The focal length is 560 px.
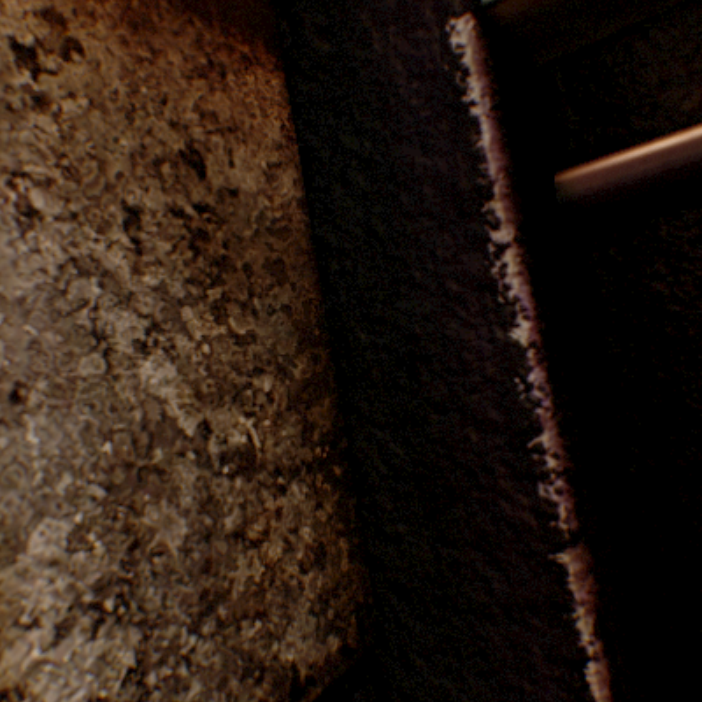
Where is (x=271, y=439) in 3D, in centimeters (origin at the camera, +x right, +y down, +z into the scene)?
(-10, 11, 73)

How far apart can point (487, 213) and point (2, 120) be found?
1.76ft

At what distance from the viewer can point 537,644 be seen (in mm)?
707

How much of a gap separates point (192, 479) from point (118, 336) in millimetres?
174

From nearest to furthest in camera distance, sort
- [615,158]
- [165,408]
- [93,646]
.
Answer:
1. [93,646]
2. [165,408]
3. [615,158]

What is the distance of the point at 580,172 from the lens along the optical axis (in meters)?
0.90

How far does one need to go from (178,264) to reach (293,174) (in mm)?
297

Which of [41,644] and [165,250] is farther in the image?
[165,250]

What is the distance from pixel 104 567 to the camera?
52cm

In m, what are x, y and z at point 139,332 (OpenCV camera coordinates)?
(-0.22, -0.02, 0.60)

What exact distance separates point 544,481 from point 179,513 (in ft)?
1.41

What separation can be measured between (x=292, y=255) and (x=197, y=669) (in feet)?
1.74

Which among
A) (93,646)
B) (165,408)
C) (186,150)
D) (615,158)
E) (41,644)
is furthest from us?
(615,158)

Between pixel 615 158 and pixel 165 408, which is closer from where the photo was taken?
pixel 165 408

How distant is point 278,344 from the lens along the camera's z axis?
0.77 meters

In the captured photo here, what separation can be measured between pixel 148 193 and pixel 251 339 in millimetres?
214

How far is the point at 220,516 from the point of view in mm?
641

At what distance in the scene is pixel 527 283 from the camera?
0.71 m

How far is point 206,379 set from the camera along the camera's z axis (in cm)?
66

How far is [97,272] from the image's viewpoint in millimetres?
569

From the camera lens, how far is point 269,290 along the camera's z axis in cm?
77

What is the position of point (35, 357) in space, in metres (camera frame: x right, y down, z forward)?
(-0.28, 0.00, 0.51)

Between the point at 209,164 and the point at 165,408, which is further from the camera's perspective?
the point at 209,164
